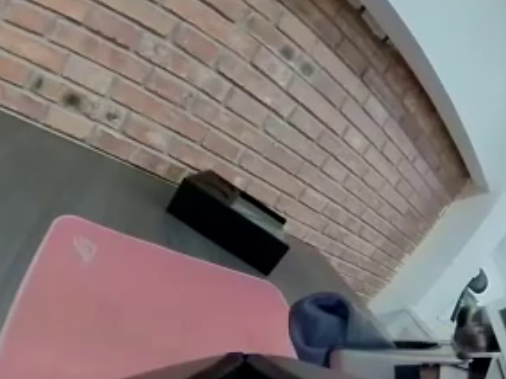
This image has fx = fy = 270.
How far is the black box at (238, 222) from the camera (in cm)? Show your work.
True span ~ 24.6 cm
Opposite edges: (180, 185), (285, 253)
Apparent span = sqrt((285 - 180)**2 + (253 - 185)**2) = 125 px
Distance from the camera = focal length * true span / apparent span = 270 * 24.6 / 125 = 53.1 cm
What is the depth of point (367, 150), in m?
0.83
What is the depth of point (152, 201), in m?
0.53
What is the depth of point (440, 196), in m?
1.10
